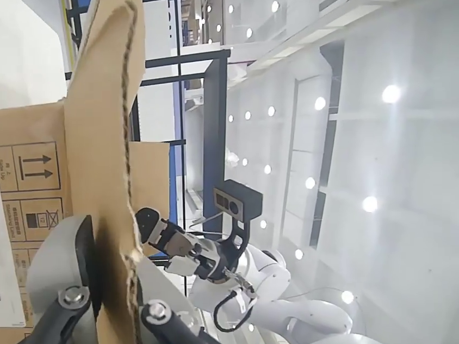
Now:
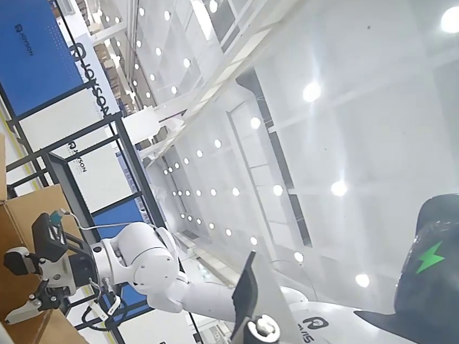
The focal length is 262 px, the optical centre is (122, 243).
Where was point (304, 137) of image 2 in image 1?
[361, 138]
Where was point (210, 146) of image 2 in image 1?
[262, 111]
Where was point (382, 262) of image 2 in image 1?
[375, 287]
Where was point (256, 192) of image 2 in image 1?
[288, 177]
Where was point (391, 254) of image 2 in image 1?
[386, 282]
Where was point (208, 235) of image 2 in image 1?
hidden
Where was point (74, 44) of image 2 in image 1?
out of view
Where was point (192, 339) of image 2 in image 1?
hidden
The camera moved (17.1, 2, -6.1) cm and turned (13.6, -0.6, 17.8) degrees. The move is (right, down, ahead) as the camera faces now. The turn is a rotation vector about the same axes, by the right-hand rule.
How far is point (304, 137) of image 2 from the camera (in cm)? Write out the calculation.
Same point in image 1: (361, 138)
Lens distortion: too large to triangulate
Depth ≈ 434.9 cm
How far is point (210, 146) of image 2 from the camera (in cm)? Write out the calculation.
Same point in image 1: (262, 111)
Lens distortion: small
With the camera's turn undone = (262, 111) rotated by (-13.6, 0.6, -17.8) degrees = (218, 148)
Parallax in x = 218 − 210 = 8 px, too small to triangulate
Depth ≈ 602.6 cm
